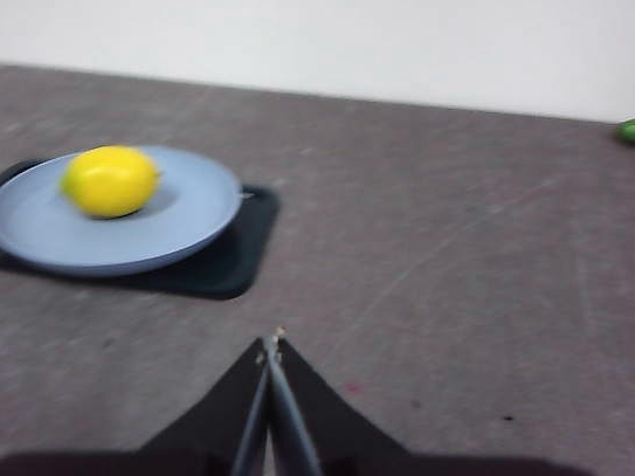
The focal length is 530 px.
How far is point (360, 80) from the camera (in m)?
0.731
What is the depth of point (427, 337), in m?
0.356
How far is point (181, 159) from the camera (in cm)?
50.1
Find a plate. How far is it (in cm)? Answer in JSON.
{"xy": [30, 221], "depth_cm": 43.4}
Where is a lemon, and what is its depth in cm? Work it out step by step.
Pixel: (109, 181)
Endpoints: (61, 181), (157, 181)
Size in the image = 157 - 61 = 96 px
Physical size ≈ 7.4 cm
Depth = focal length × physical size / size in the image = 530 × 7.4 / 96 = 40.9 cm
